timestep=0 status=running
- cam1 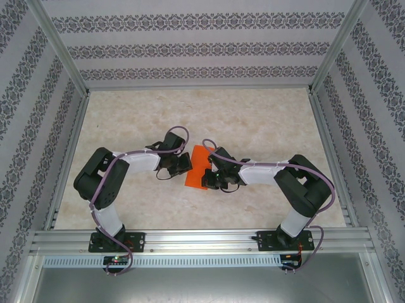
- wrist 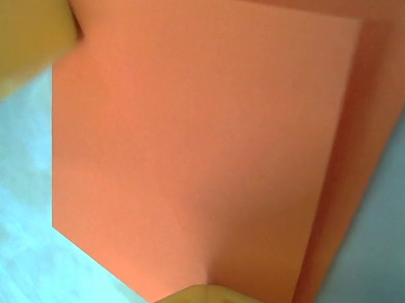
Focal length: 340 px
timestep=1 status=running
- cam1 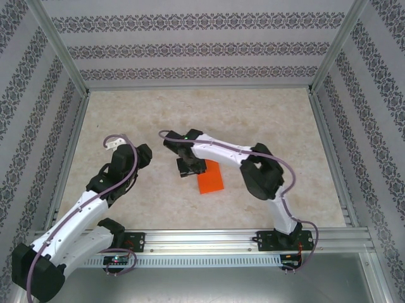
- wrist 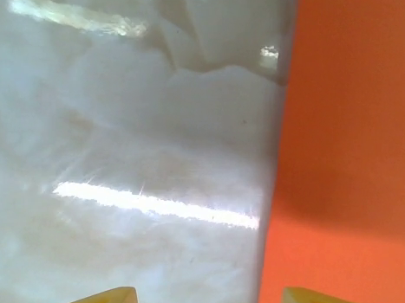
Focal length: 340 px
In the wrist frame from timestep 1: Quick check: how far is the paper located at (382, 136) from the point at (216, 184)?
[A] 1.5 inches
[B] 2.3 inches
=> [B] 2.3 inches
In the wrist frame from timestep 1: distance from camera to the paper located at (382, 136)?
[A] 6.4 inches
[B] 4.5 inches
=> [B] 4.5 inches
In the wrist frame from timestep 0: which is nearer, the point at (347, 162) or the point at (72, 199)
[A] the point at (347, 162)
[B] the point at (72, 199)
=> [A] the point at (347, 162)
